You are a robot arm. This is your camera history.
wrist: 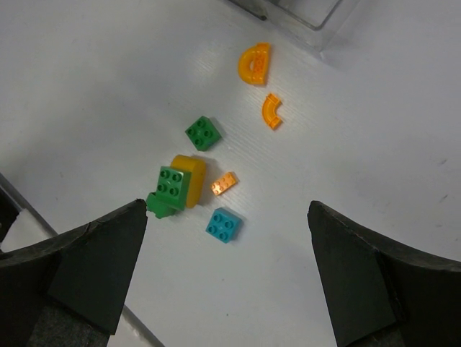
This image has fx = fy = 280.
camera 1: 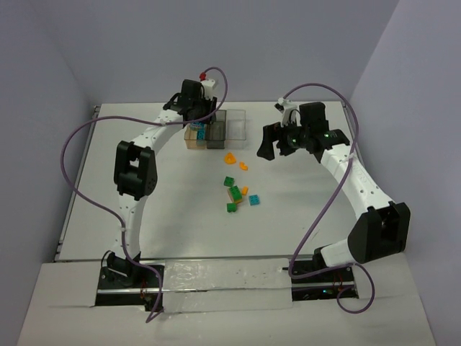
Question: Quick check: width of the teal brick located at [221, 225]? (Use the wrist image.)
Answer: 38 millimeters

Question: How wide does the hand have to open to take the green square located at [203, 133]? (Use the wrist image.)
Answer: 35 millimeters

